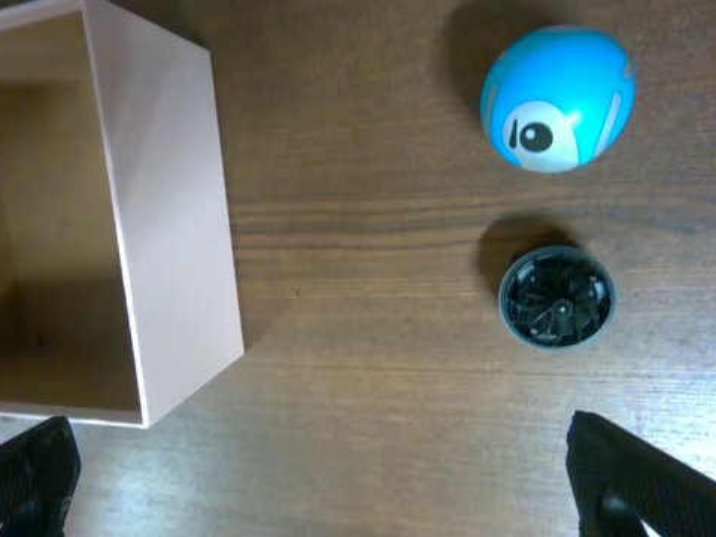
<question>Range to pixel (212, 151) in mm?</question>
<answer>278 mm</answer>
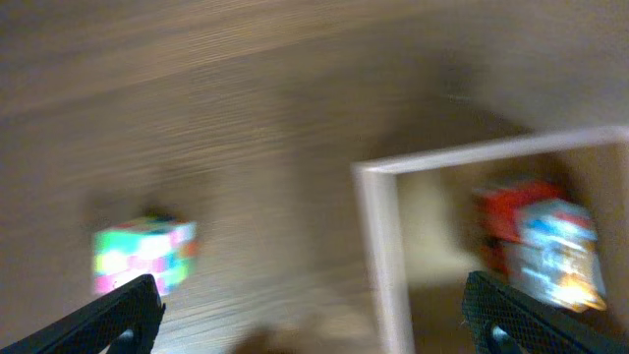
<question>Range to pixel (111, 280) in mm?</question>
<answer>281 mm</answer>
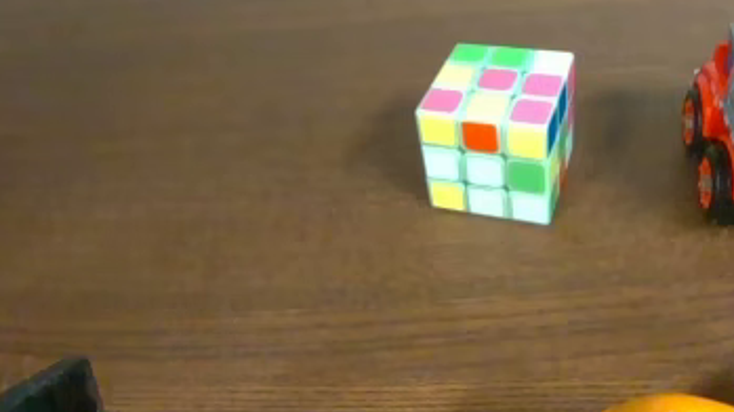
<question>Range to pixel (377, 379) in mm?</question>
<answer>262 mm</answer>
